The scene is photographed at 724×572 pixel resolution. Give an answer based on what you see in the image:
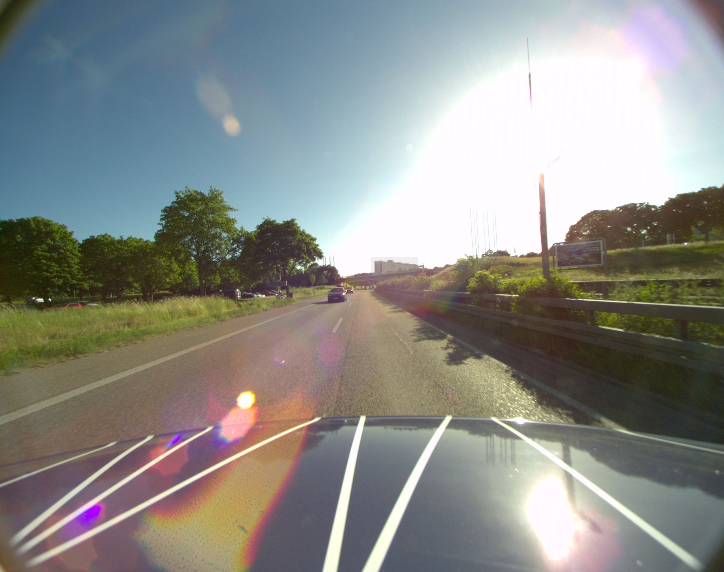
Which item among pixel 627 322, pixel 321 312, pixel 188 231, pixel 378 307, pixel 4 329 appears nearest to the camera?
pixel 627 322

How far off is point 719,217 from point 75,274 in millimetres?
120340

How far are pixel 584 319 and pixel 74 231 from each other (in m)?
74.1

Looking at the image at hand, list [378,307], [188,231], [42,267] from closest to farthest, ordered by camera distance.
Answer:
[378,307]
[188,231]
[42,267]

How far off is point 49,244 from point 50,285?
9.00 metres

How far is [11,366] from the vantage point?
5574 mm

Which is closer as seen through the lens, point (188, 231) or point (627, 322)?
point (627, 322)

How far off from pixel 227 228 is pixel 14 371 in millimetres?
24844

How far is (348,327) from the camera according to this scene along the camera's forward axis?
10.3 meters

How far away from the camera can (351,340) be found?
26.0 ft

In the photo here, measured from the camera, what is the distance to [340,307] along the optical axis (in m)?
20.3

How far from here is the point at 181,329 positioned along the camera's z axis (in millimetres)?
10320

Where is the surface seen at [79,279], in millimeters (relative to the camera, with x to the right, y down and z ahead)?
(-51826, -1732, 46436)

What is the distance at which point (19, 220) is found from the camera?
1727 inches

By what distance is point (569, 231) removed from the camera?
7930 cm

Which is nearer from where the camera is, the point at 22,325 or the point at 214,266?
the point at 22,325

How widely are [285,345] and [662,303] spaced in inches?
335

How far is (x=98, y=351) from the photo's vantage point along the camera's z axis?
704cm

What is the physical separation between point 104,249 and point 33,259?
1753 cm

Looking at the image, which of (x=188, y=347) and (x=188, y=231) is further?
(x=188, y=231)

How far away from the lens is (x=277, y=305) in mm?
21682

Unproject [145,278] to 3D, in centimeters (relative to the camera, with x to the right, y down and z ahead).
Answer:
(-3963, -192, 4635)

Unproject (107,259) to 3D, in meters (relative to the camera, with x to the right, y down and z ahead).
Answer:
(-41.65, -4.76, 41.35)
